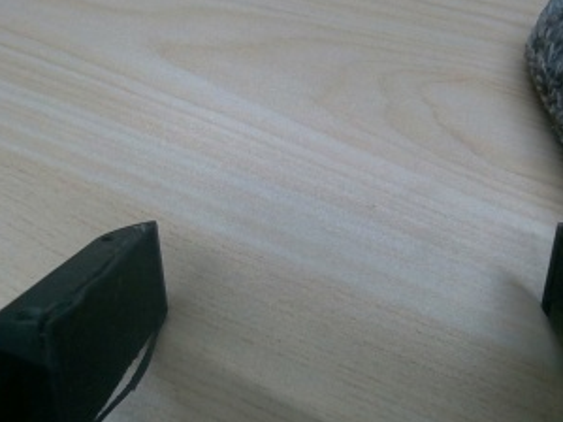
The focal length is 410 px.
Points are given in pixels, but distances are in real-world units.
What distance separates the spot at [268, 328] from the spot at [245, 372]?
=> 1 cm
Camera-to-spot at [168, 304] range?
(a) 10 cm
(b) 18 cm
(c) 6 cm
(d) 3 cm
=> a
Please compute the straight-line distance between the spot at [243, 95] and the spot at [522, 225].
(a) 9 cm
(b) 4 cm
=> a
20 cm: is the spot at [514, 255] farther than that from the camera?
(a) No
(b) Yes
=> a
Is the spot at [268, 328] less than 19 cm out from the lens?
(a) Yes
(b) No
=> a
